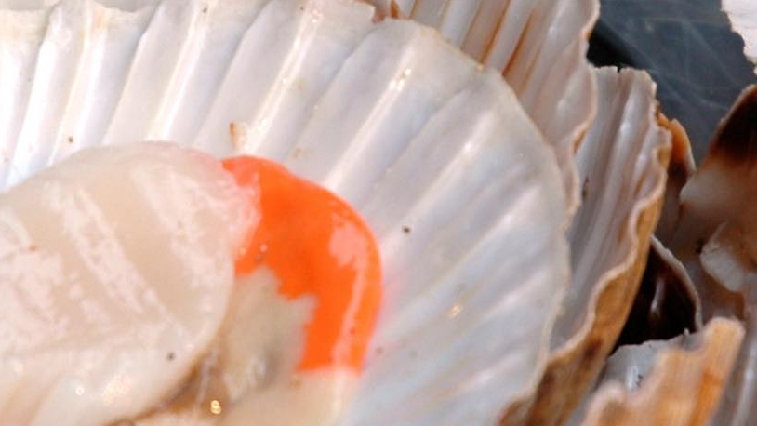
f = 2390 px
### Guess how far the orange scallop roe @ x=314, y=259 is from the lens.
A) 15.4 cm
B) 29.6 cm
B)

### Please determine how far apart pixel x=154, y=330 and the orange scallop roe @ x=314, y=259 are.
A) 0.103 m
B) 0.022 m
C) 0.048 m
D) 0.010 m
B)

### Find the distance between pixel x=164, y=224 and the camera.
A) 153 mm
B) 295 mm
B)

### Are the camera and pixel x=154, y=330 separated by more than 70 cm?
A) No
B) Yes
A)

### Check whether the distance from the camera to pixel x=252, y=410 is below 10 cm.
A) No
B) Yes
A)

